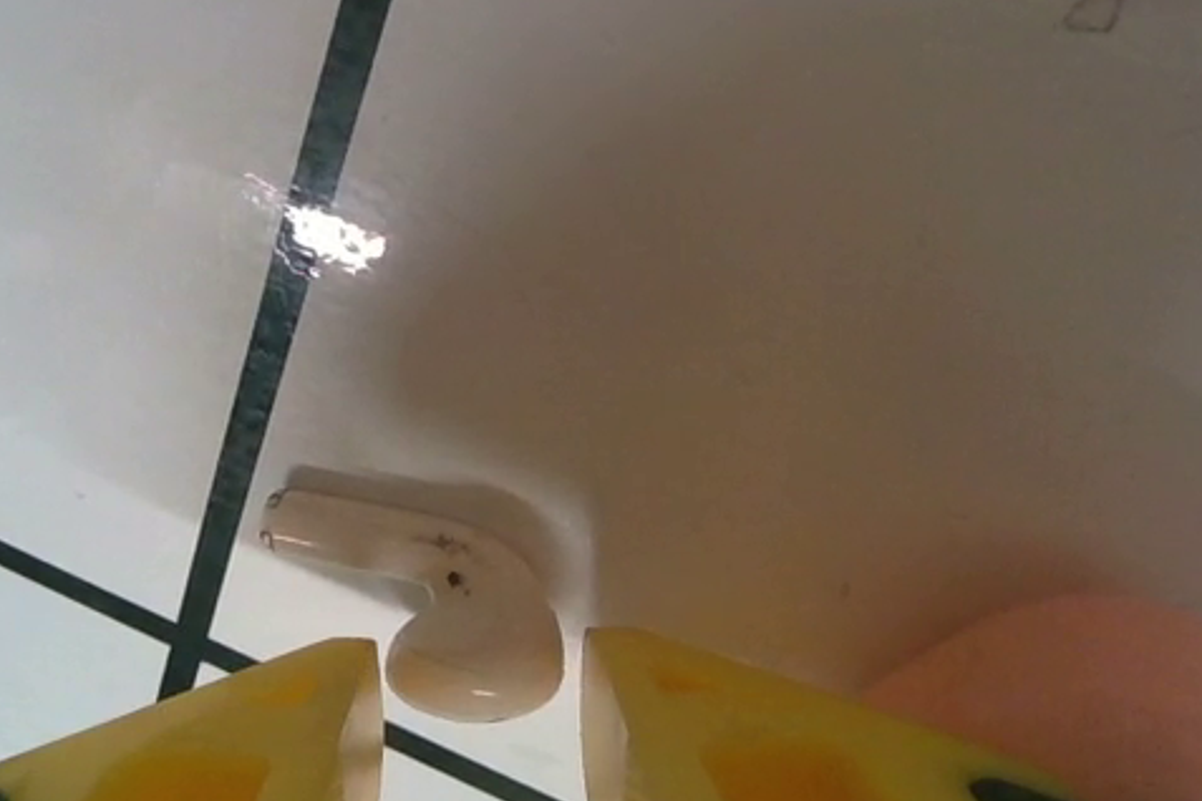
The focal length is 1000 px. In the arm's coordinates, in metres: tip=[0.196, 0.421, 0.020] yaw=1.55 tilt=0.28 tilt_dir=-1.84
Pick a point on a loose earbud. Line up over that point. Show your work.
Loose earbud: at (447, 608)
Where the gripper would land: (480, 687)
Gap right in the picture ≈ -0.004 m
Gap up in the picture ≈ 0.006 m
Picture right, in the arm's axes = (cos(yaw), sin(yaw)) = (cos(1.55), sin(1.55)) = (0.021, 1.000)
Picture up, in the arm's axes = (-sin(yaw), cos(yaw)) = (-1.000, 0.021)
Move = gap right × picture right + gap up × picture up = -0.004 × (0.021, 1.000) + 0.006 × (-1.000, 0.021) = (-0.006, -0.004) m
Target = tip + move = (0.196, 0.421) + (-0.006, -0.004) = (0.190, 0.417) m
Distance to move = √((-0.006)² + (-0.004)²) = 0.007 m
Lined up before moving (within 0.02 m)? 0.007 < 0.02, so yes
